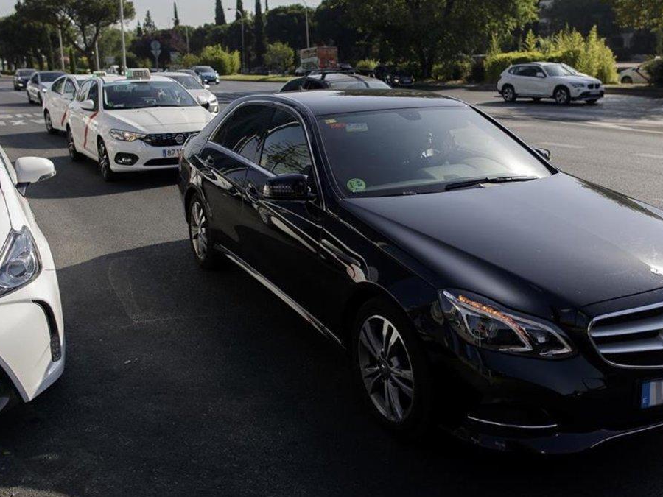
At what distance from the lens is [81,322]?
507cm

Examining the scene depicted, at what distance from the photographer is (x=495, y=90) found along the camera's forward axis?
37.7m

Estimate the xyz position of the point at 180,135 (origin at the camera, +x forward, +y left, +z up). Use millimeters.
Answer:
(10852, 2241, 1677)

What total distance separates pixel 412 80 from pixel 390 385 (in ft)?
126

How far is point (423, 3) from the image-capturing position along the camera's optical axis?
45354mm

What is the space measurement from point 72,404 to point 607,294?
2.72m

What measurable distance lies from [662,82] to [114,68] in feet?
101

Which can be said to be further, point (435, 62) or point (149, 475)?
point (435, 62)

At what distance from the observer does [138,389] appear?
13.3 ft

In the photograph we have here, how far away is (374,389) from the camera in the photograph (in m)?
3.59

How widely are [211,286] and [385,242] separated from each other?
2698 mm

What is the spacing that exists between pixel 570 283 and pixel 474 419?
686 mm

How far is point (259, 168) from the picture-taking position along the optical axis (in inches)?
191

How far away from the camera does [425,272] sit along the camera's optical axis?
3.18 metres

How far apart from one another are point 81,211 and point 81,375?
212 inches

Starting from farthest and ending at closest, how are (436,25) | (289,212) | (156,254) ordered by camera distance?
(436,25)
(156,254)
(289,212)

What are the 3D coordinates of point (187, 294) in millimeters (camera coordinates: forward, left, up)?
(5660, 1118, -360)

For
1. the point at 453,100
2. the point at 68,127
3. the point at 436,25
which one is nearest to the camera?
the point at 453,100

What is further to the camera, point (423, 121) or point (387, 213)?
point (423, 121)

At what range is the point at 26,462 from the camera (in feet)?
10.9

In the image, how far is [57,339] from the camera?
358cm

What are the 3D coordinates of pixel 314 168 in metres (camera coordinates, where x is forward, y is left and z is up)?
(4.20, 0.10, 0.46)

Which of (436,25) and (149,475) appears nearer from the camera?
(149,475)
